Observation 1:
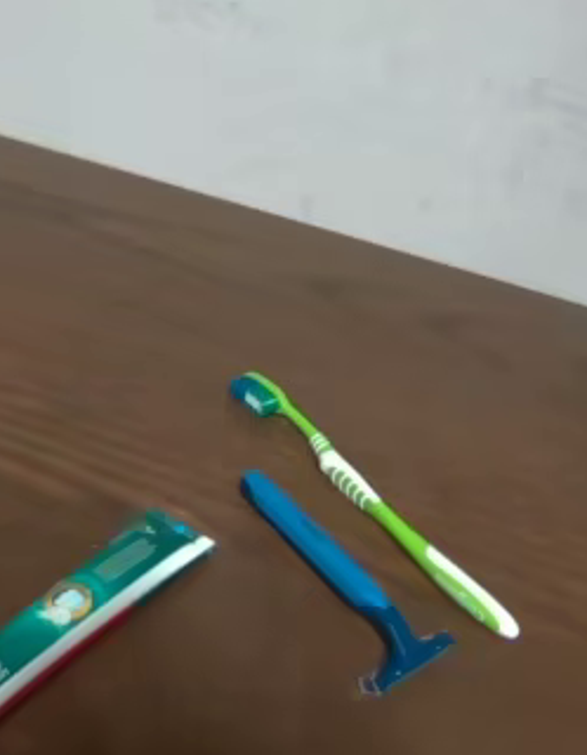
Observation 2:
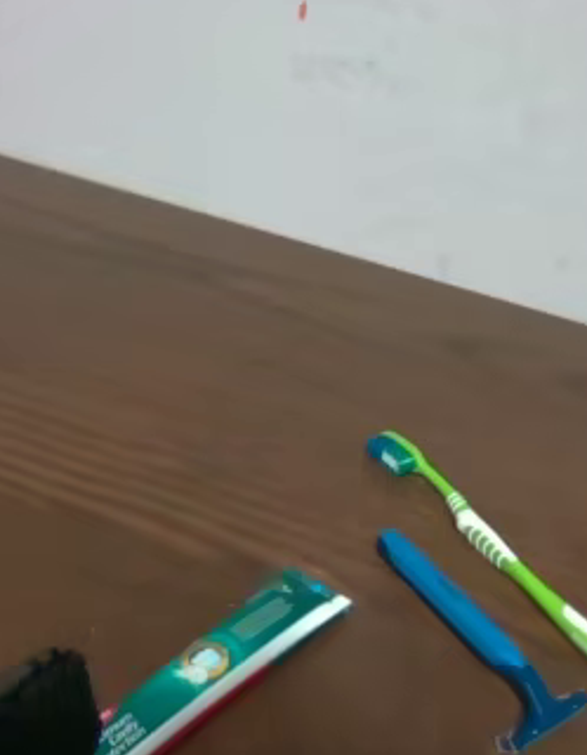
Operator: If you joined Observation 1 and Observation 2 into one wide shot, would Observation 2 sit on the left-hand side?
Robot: yes
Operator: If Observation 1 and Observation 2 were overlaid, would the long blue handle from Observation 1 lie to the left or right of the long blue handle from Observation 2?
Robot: left
